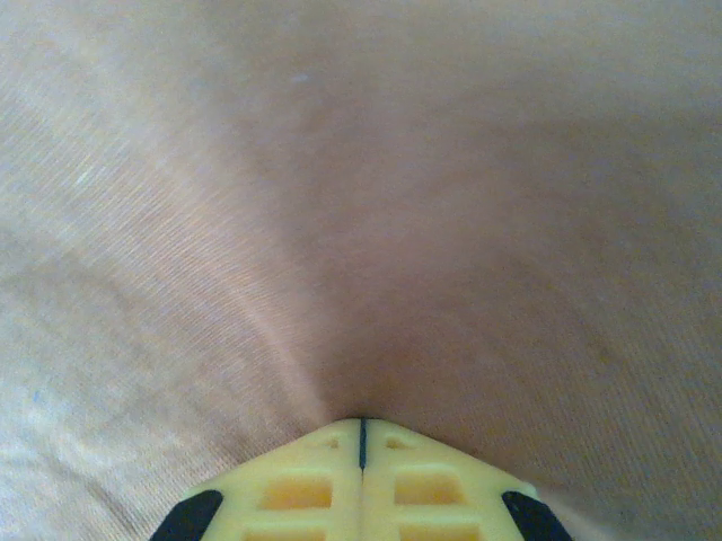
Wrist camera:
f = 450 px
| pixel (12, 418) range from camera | 0.12 metres. |
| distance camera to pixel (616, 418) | 0.08 metres. |
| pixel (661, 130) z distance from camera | 0.06 metres. |
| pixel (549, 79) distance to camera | 0.06 metres. |
